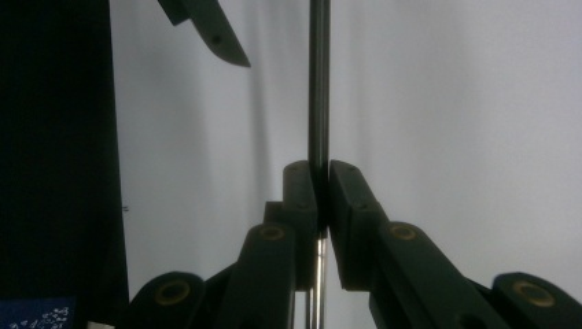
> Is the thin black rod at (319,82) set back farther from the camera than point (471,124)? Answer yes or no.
No
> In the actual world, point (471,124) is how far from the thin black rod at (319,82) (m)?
0.142 m
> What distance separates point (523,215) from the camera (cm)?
18.8 cm
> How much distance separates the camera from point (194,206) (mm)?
169 mm
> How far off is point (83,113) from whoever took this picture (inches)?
6.8 in
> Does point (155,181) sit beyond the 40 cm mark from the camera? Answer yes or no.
No
